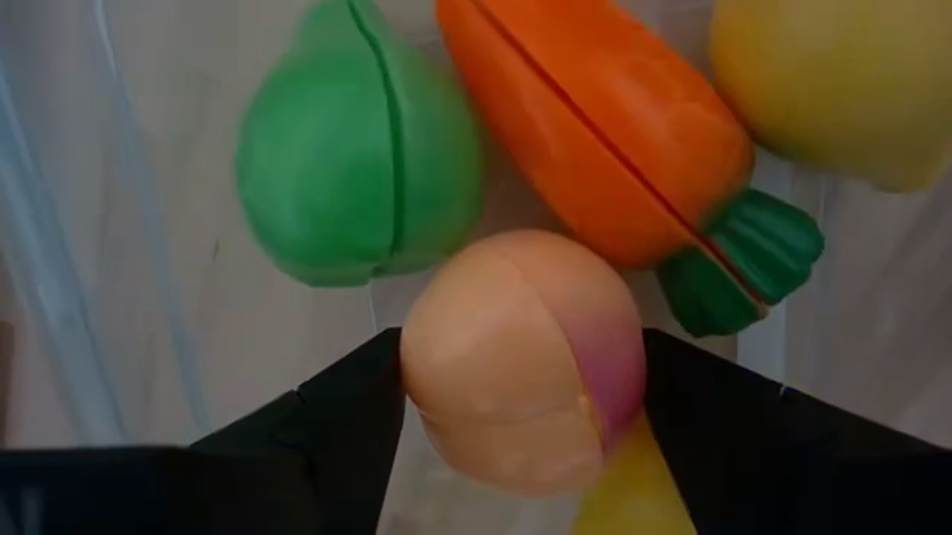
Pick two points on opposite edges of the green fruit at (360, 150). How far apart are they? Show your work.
Actual size ≈ 4.2 cm
Endpoints: (263, 247), (438, 73)
Size in the image = √((438 − 263)² + (247 − 73)²) = 247 px
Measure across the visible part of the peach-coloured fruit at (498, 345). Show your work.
Actual size ≈ 4.3 cm
Endpoints: (418, 297), (625, 422)
Size in the image = √((625 − 418)² + (422 − 297)²) = 242 px
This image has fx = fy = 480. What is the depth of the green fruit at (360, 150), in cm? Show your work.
Distance = focal length × actual size ÷ size in the image = 480 × 4.2 ÷ 247 = 8.2 cm
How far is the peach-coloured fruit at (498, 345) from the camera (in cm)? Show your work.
Distance = focal length × actual size ÷ size in the image = 480 × 4.3 ÷ 242 = 8.5 cm
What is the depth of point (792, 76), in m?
0.069
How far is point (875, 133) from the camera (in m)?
0.071
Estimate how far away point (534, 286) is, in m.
0.083
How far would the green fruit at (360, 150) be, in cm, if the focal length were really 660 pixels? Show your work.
Distance = focal length × actual size ÷ size in the image = 660 × 4.2 ÷ 247 = 11.2 cm
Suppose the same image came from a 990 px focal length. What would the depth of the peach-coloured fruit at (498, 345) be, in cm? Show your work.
Distance = focal length × actual size ÷ size in the image = 990 × 4.3 ÷ 242 = 17.6 cm
